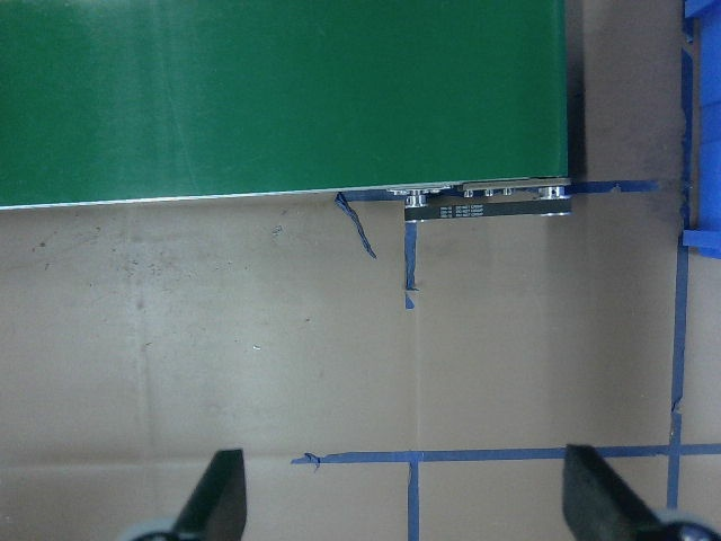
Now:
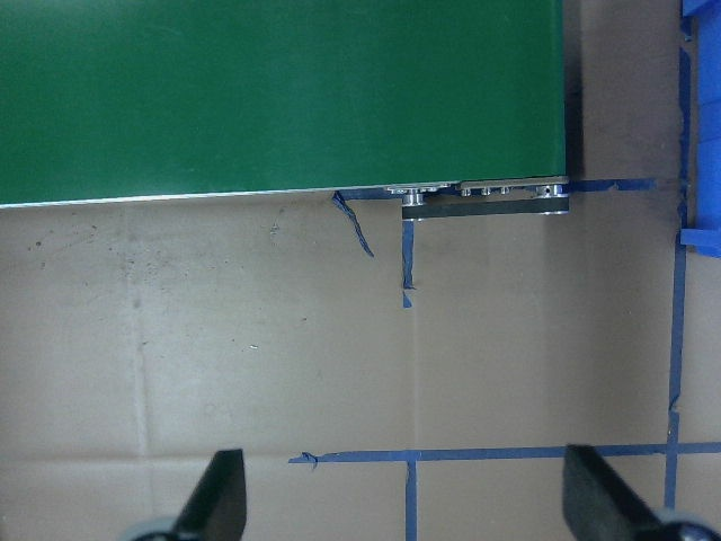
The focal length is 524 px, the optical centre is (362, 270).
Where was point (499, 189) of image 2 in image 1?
[502, 191]
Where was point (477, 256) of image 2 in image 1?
[479, 257]
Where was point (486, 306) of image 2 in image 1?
[488, 307]
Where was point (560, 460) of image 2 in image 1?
[561, 461]
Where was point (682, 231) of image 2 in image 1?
[684, 232]
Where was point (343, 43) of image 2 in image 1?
[345, 45]
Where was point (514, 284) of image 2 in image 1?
[516, 285]
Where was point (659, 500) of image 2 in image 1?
[661, 502]
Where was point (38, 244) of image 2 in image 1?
[42, 245]
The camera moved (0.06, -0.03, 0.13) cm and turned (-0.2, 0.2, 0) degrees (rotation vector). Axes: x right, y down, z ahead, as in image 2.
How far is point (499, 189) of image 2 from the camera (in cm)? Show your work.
Match in image 1: (502, 191)
Lens distortion: small
Without the rotation = (502, 191) rotated by (0.2, -0.2, 0) degrees = (500, 189)
Shift in x = 500 - 499 = 1 px, too small to triangulate
Depth: about 39.0 cm
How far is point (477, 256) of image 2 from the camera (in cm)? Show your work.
Match in image 1: (479, 257)
Lens distortion: small
Without the rotation = (479, 257) rotated by (0.2, -0.2, 0) degrees = (477, 255)
Shift in y = 255 - 256 = -1 px, too small to triangulate
Depth: about 46.1 cm
